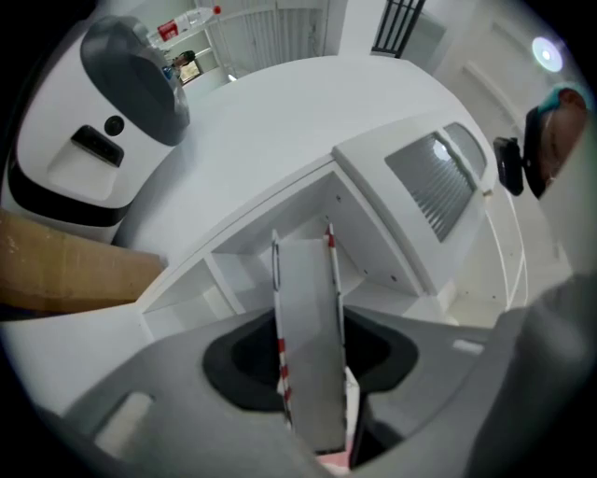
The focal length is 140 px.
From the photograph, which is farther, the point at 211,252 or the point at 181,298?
the point at 181,298

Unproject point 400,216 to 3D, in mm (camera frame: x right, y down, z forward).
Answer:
(160, -35, 200)

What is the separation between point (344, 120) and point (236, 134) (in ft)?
1.545

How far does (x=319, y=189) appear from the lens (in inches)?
10.25

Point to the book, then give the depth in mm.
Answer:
[307,335], 92 mm

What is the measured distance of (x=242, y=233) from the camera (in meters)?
0.224

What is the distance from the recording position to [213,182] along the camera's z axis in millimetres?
458

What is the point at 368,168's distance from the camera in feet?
0.679

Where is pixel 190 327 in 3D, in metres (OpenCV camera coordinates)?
(-0.321, 0.259, 0.303)

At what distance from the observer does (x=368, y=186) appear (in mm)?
208

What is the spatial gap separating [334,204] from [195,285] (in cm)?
38.2

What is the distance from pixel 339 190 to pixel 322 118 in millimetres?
499

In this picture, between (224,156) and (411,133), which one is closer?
(411,133)

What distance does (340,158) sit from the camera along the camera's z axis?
0.215m

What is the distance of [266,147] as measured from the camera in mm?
477

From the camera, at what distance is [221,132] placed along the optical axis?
1.606 ft

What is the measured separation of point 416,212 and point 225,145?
0.677 metres

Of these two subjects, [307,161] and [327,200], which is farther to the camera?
[307,161]
